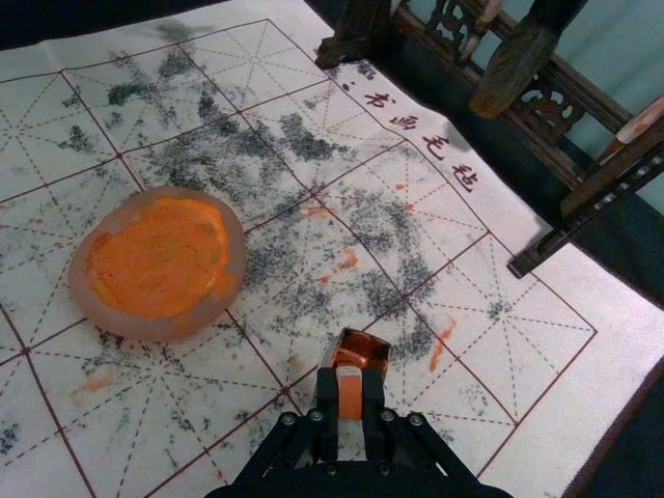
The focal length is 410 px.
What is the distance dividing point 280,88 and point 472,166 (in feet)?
0.582

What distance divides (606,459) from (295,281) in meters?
0.213

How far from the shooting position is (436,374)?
250 mm

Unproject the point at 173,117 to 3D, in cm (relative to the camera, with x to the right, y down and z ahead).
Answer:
(-12.1, -10.2, 31.5)

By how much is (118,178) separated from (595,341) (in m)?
0.345

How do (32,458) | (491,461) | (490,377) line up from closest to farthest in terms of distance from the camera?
(32,458) → (491,461) → (490,377)

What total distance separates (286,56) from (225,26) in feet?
0.220

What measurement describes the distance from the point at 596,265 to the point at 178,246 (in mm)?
304

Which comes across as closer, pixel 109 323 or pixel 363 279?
pixel 109 323

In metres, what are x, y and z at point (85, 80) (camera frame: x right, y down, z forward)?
(-0.191, -0.132, 0.316)

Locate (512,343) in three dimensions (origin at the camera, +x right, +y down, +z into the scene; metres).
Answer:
(0.120, 0.062, 0.268)

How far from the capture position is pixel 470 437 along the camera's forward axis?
0.766 feet

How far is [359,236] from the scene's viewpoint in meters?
0.285

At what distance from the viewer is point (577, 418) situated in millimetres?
249

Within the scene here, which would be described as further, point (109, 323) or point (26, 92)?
point (26, 92)

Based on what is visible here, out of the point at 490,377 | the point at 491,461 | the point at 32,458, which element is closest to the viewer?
the point at 32,458

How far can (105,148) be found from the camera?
28.8cm

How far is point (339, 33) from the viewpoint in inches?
14.17

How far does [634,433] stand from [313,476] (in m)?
0.251

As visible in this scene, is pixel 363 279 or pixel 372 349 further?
pixel 363 279

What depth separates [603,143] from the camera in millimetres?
364

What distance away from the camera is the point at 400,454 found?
0.123 meters

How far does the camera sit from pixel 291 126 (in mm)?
334
